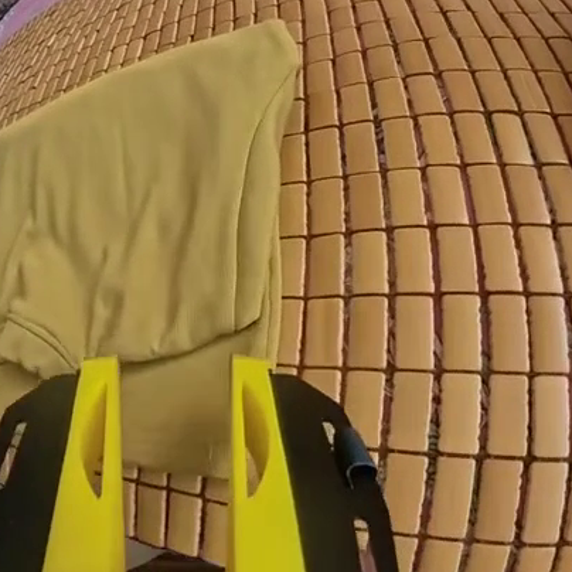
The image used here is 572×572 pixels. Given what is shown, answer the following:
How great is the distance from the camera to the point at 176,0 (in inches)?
15.11

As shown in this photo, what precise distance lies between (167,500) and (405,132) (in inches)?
9.72

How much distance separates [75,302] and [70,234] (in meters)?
0.052

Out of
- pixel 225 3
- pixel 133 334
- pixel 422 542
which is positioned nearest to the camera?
pixel 422 542

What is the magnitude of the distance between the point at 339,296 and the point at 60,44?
549 millimetres

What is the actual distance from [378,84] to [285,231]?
4.67 inches

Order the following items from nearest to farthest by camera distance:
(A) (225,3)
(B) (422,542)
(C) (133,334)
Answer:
(B) (422,542) → (C) (133,334) → (A) (225,3)

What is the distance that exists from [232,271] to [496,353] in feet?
0.438

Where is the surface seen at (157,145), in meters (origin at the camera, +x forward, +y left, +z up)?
(0.244, 0.078, 0.094)

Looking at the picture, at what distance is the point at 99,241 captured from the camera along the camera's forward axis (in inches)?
9.48

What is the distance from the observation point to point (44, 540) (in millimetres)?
50

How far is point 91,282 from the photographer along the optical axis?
23.4cm

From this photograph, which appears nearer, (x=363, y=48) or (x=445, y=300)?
(x=445, y=300)

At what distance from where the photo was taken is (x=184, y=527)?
0.586 ft

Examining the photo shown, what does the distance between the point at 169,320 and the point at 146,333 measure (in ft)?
0.050

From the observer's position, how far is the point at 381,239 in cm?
20.8

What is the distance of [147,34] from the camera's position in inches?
14.96

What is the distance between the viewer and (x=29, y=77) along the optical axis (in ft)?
1.483

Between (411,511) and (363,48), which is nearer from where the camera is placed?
(411,511)

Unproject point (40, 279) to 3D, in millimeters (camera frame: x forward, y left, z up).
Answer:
(239, 168, 10)

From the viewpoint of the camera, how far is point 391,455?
0.551 ft

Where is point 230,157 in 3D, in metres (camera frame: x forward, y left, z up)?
(0.224, 0.029, 0.074)
